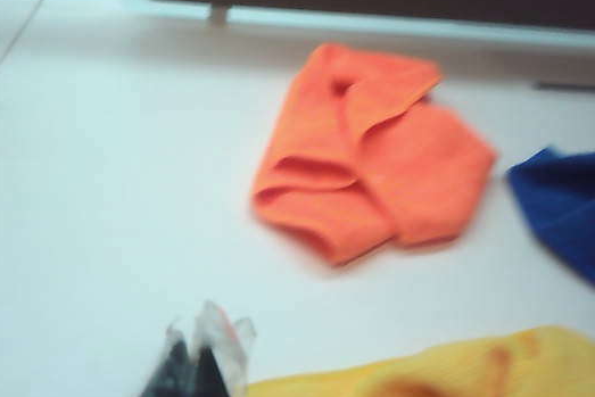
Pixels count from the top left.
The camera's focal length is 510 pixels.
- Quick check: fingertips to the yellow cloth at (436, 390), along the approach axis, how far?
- approximately 2.8 inches
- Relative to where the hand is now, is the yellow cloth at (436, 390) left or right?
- right
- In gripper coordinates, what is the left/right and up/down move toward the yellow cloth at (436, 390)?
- right: 3.4 inches; down: 4.0 inches
